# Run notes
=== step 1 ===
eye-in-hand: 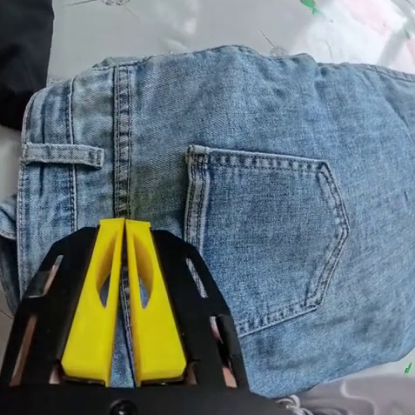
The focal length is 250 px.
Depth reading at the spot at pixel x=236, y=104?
Its depth is about 165 millimetres.
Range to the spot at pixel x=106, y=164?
The depth is 154 millimetres.
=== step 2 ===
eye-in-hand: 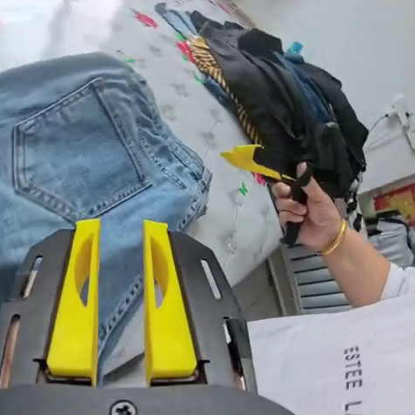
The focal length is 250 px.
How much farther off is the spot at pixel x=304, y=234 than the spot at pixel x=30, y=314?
Roughly 297 millimetres farther from the camera.
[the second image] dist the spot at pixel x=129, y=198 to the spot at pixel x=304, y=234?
I get 255 millimetres.
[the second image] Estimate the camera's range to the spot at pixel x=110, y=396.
About 42 millimetres from the camera.
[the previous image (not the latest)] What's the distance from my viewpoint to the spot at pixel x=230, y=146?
Roughly 163 millimetres.
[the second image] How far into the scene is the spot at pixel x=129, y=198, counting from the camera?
The camera is 233 millimetres from the spot at pixel x=129, y=198.
